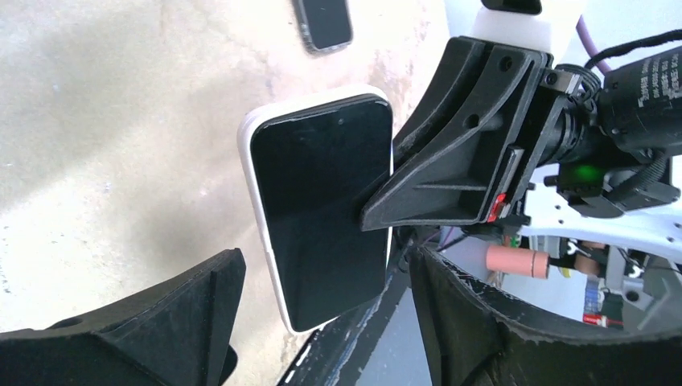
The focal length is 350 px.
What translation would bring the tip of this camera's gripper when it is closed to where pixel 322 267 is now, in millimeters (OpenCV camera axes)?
(-5, 15, 47)

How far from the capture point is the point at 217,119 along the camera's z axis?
0.262m

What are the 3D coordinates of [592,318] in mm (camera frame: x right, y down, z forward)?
(1884, 936, 2614)

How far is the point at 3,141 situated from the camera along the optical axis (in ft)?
0.556

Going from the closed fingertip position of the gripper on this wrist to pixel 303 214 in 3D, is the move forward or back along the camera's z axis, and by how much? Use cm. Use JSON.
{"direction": "forward", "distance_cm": 2.2}

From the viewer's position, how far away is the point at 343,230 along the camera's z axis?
0.189 metres

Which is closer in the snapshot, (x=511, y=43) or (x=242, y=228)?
(x=511, y=43)

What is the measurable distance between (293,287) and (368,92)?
11.1 centimetres

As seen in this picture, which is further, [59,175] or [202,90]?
[202,90]

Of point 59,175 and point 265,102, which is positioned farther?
point 265,102

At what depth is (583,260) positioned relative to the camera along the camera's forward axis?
1.379m

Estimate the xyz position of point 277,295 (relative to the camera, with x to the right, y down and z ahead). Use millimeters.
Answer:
(-39, 55, 192)

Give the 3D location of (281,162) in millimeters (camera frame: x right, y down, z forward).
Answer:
(-28, -15, 150)

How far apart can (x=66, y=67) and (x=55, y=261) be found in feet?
0.351

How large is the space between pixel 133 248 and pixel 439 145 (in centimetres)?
20.0

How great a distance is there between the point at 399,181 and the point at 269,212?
0.232 ft

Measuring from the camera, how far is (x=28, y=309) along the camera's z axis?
0.181 metres

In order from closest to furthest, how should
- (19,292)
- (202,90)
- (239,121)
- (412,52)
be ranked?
1. (19,292)
2. (202,90)
3. (239,121)
4. (412,52)

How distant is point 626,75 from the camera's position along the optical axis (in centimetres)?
20.6

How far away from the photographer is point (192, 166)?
0.249 meters

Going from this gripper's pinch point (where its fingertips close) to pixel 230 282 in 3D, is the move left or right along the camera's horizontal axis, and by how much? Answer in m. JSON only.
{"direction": "left", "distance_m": 0.035}

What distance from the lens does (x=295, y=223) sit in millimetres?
170

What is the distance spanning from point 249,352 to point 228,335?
200mm

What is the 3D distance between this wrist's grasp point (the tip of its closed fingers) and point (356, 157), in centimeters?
5.1

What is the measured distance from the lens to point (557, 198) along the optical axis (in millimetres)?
433

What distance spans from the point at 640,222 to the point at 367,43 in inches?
14.96

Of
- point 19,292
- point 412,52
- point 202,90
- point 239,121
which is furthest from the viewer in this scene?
point 412,52
